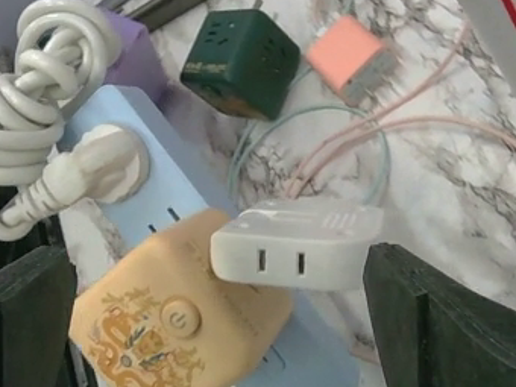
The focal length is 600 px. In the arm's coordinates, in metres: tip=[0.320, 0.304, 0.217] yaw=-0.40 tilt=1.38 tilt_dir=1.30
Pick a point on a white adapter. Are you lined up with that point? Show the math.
White adapter: at (311, 242)
Going straight down, the gripper lands at: (313, 298)
Gap right in the picture: about 0.005 m
Gap up in the picture: about 0.015 m
Picture right, in the arm's axes = (cos(yaw), sin(yaw)) = (cos(-0.40), sin(-0.40)) = (0.921, -0.389)
Picture up, in the arm's axes = (-sin(yaw), cos(yaw)) = (0.389, 0.921)
Move = gap right * picture right + gap up * picture up = 0.005 * (0.921, -0.389) + 0.015 * (0.389, 0.921) = (0.010, 0.012) m
New position = tip + move = (0.320, 0.304) + (0.010, 0.012) = (0.330, 0.316) m
Distance to move = sqrt(0.010^2 + 0.012^2) = 0.016 m
Lined up (within 0.02 m)? 0.016 < 0.02, so yes
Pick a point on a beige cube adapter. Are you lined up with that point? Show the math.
Beige cube adapter: at (170, 334)
Going straight down, the gripper lands at: (313, 298)
Gap right in the picture: about -0.048 m
Gap up in the picture: about -0.006 m
Picture right, in the arm's axes = (cos(yaw), sin(yaw)) = (cos(-0.40), sin(-0.40)) = (0.921, -0.389)
Picture up, in the arm's axes = (-sin(yaw), cos(yaw)) = (0.389, 0.921)
Move = gap right * picture right + gap up * picture up = -0.048 * (0.921, -0.389) + (-0.006) * (0.389, 0.921) = (-0.047, 0.013) m
New position = tip + move = (0.320, 0.304) + (-0.047, 0.013) = (0.273, 0.317) m
Distance to move = sqrt((-0.047)^2 + 0.013^2) = 0.049 m
Lined up (within 0.02 m)? 0.049 >= 0.02, so no
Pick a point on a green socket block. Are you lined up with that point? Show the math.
Green socket block: at (242, 64)
Going straight down, the gripper lands at: (313, 298)
Gap right in the picture: about -0.091 m
Gap up in the picture: about 0.190 m
Picture right, in the arm's axes = (cos(yaw), sin(yaw)) = (cos(-0.40), sin(-0.40)) = (0.921, -0.389)
Picture up, in the arm's axes = (-sin(yaw), cos(yaw)) = (0.389, 0.921)
Move = gap right * picture right + gap up * picture up = -0.091 * (0.921, -0.389) + 0.190 * (0.389, 0.921) = (-0.010, 0.210) m
New position = tip + move = (0.320, 0.304) + (-0.010, 0.210) = (0.310, 0.514) m
Distance to move = sqrt((-0.010)^2 + 0.210^2) = 0.210 m
Lined up (within 0.02 m)? 0.210 >= 0.02, so no
